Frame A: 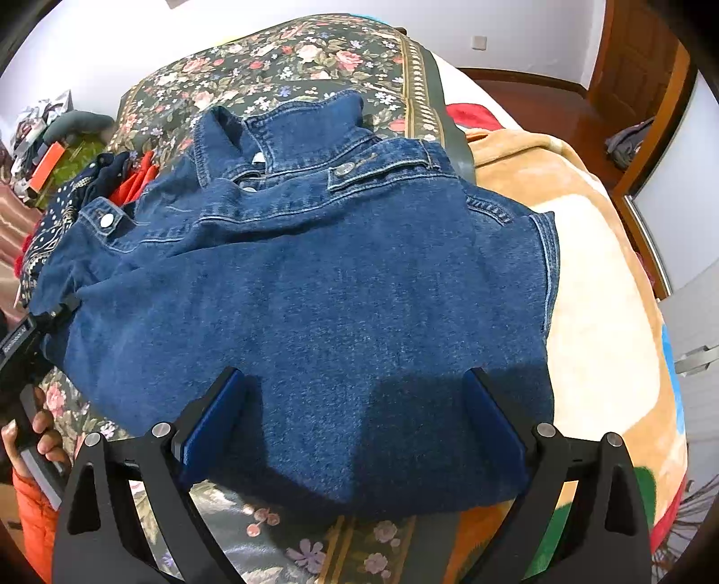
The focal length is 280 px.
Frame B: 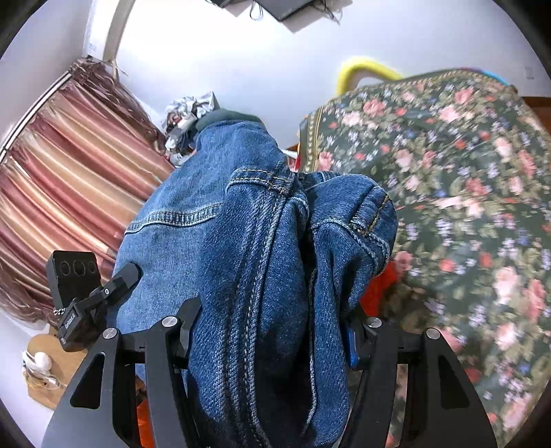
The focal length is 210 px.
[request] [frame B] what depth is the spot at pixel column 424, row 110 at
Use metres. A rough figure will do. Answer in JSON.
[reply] {"estimate_m": 0.34}
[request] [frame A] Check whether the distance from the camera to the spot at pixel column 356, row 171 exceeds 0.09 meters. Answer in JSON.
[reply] {"estimate": true}
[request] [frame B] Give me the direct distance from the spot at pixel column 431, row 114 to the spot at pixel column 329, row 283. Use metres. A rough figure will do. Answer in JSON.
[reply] {"estimate_m": 0.50}
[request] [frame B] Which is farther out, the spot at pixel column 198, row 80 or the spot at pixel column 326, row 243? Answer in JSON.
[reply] {"estimate": "spot at pixel column 198, row 80"}
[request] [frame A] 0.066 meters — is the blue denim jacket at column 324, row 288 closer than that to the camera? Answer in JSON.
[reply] {"estimate": false}
